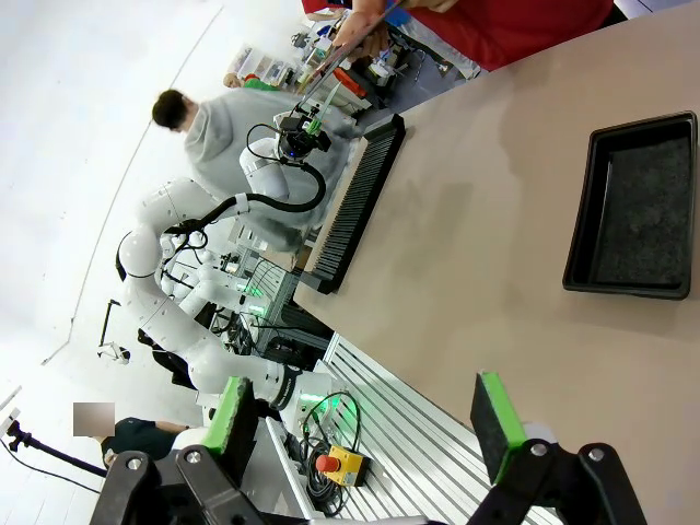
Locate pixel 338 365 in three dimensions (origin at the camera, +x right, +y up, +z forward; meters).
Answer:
(-0.039, -0.273, 1.108)

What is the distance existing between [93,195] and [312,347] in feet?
12.221

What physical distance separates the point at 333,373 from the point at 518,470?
105.8 cm

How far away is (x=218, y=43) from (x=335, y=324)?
4.742 metres

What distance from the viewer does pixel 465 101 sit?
730mm

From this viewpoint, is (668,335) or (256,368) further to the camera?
(256,368)

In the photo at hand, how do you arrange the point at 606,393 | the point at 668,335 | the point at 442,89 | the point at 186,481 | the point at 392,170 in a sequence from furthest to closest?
the point at 442,89 > the point at 392,170 > the point at 606,393 > the point at 668,335 > the point at 186,481

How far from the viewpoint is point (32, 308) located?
4097 millimetres

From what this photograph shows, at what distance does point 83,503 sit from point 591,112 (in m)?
3.726

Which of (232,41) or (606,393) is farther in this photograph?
(232,41)

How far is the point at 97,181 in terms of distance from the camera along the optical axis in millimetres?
4118

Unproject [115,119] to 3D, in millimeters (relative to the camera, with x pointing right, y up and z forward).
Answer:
(-2909, 1853, 3998)

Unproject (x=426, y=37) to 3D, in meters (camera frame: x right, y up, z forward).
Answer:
(0.530, 1.668, 2.457)

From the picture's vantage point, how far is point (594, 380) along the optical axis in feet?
1.000

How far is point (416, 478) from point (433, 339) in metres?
0.304

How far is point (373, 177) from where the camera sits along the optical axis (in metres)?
0.950

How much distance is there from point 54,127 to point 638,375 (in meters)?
5.575

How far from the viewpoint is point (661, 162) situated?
298 millimetres

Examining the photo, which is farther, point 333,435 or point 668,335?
point 333,435

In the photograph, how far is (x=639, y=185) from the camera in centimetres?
31.9

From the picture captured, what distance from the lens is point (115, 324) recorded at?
423.3 cm

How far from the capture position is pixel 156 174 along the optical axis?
172.97 inches

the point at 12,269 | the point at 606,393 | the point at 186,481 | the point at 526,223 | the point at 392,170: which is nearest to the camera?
the point at 186,481
